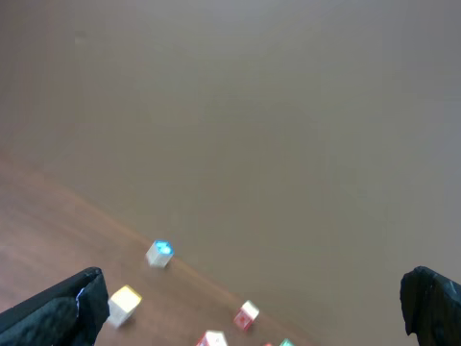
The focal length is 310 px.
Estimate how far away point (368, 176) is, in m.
0.574
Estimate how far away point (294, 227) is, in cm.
59.7
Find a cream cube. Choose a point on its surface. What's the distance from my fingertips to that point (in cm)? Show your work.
Where the fingertips would meet: at (256, 284), depth ≈ 9.5 cm
Cream cube: at (123, 302), depth ≈ 39.9 cm
Forward = object depth − fingertip depth = 39.9 − 9.5 = 30.4 cm
Right of the fingertips ≈ -17.4 cm
Down from the fingertips ≈ 13.1 cm
Distance = √(forward² + right² + down²) = √(30.4² + (-17.4)² + 13.1²) = 37.4 cm
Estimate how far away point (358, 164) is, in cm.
56.8
